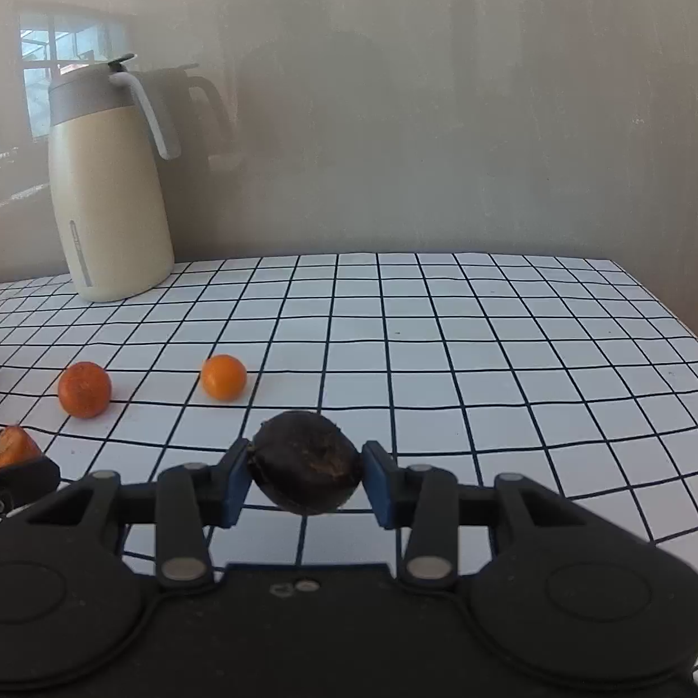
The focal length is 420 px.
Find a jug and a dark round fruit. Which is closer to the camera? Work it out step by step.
Jug: at (105, 183), depth ≈ 37.1 cm
Dark round fruit: at (304, 464), depth ≈ 12.6 cm
Depths: 12.6 < 37.1
Closer to the camera: dark round fruit
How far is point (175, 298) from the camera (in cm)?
42.6
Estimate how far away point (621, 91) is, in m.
0.337
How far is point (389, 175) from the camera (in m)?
0.456
